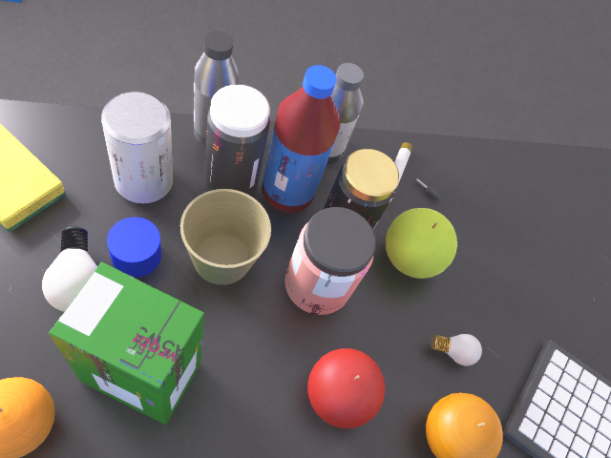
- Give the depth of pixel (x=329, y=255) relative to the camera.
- About 535 mm
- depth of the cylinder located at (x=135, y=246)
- About 588 mm
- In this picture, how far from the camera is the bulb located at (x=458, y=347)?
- About 610 mm
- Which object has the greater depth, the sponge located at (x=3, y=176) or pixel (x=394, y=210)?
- Pixel (x=394, y=210)
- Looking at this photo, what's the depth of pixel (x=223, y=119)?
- About 555 mm
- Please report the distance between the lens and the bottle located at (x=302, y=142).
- About 567 mm
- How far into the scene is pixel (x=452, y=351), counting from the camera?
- About 613 mm
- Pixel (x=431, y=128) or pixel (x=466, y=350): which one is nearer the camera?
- Pixel (x=466, y=350)
